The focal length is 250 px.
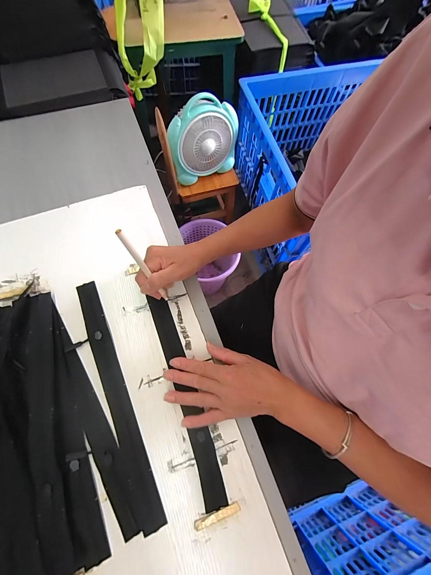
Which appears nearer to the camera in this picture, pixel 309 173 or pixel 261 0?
pixel 309 173

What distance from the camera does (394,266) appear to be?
0.207 meters

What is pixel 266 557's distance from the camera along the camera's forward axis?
30.4 centimetres

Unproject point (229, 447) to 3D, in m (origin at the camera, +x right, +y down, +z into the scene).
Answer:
(0.019, 0.219, 0.342)

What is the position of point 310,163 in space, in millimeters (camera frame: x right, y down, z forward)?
(122, -159, 321)

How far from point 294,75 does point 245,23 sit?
0.232 metres

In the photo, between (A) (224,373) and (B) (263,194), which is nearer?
(A) (224,373)

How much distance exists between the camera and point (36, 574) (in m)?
0.282

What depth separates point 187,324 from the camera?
1.320 ft

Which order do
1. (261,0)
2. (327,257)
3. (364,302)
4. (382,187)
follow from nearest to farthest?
(382,187), (364,302), (327,257), (261,0)

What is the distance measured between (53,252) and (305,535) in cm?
84.5

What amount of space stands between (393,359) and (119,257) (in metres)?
0.406

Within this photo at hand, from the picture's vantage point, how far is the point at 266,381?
1.095 ft

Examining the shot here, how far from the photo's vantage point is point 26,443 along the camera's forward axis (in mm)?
313

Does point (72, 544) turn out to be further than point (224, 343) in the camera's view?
No

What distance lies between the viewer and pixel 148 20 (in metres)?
0.636

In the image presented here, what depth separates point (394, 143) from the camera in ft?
0.653

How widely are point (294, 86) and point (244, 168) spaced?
1.054 ft

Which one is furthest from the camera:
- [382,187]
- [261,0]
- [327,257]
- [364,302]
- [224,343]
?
[261,0]

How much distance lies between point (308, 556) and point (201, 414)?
503 millimetres

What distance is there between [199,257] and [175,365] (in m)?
0.165

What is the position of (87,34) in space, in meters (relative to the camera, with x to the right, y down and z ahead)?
(-0.299, -0.590, 0.581)

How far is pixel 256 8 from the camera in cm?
87.7
